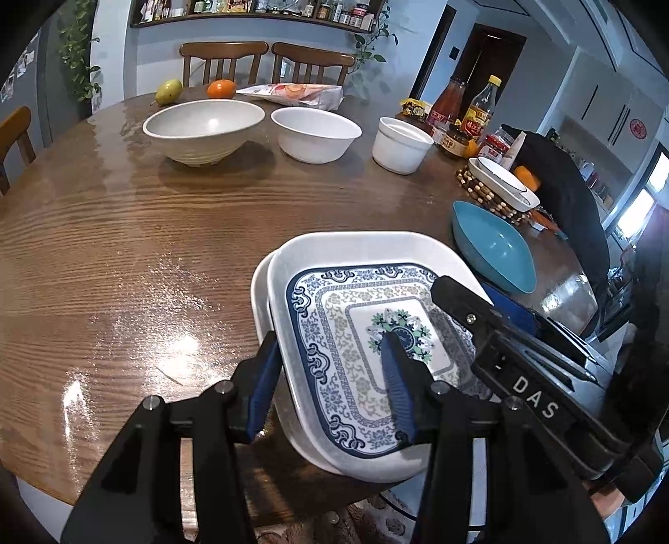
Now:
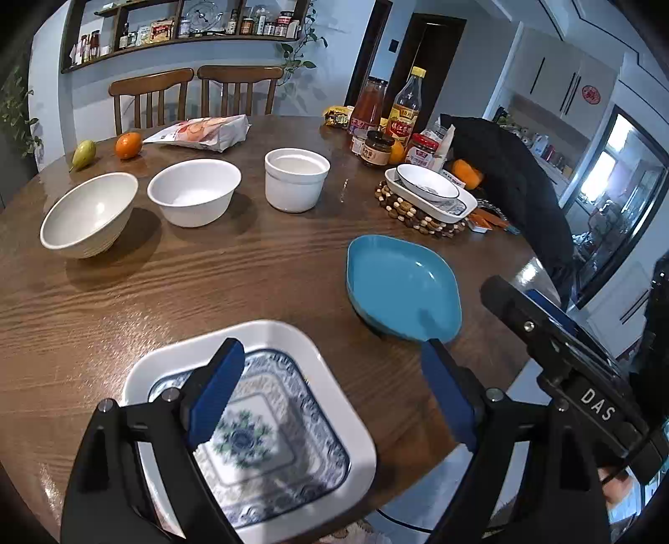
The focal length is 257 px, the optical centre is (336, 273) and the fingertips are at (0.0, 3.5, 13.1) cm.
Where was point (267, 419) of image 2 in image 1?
[425, 322]
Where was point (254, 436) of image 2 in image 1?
[414, 336]
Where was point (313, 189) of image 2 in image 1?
[418, 156]
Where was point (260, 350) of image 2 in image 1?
[409, 263]
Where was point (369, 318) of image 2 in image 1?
[478, 261]
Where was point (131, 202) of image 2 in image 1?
[260, 121]
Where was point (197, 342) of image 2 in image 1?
[353, 237]
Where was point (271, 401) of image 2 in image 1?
[426, 307]
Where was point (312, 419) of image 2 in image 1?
[461, 328]
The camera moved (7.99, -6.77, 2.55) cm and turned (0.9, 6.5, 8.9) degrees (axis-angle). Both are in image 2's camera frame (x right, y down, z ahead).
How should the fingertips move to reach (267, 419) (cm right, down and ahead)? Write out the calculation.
In image 1: (425, 322)
Lens distortion: too large to triangulate
Estimated depth ~ 14.9 cm
Right of the camera ~ -4.6 cm
Down from the camera ~ 9.9 cm
Offset = (right, down, depth) - fingertips = (-4.6, 9.9, 14.9) - (0.0, 3.5, 13.1) = (-4.6, 6.4, 1.8) cm
Between the fingers? no
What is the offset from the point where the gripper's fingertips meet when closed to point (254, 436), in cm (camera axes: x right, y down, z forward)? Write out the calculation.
In image 1: (414, 336)
Lens distortion: too large to triangulate
Estimated depth ~ 13.8 cm
Right of the camera ~ -5.4 cm
Down from the camera ~ 10.8 cm
Offset = (right, down, depth) - fingertips = (-5.4, 10.8, 13.8) - (0.0, 3.5, 13.1) = (-5.4, 7.3, 0.7) cm
Between the fingers? no
